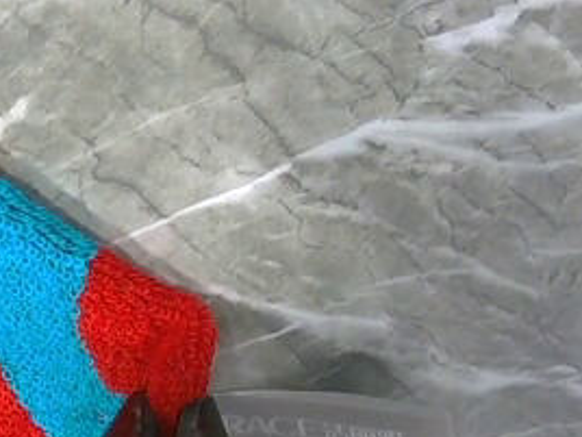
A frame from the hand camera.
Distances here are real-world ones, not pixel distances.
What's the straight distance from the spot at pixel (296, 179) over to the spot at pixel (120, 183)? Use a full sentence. The real-world distance between the spot at pixel (296, 179) and the spot at pixel (120, 183) is approximately 2.7cm.
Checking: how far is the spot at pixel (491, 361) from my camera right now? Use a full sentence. Along the camera's viewing axis, the spot at pixel (491, 361) is 14.5cm out.
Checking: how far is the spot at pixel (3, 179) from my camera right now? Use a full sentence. As far as I can tell, the spot at pixel (3, 179) is 13.0cm from the camera.
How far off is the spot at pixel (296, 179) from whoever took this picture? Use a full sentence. From the viewpoint of this photo, the spot at pixel (296, 179) is 13.2cm away.
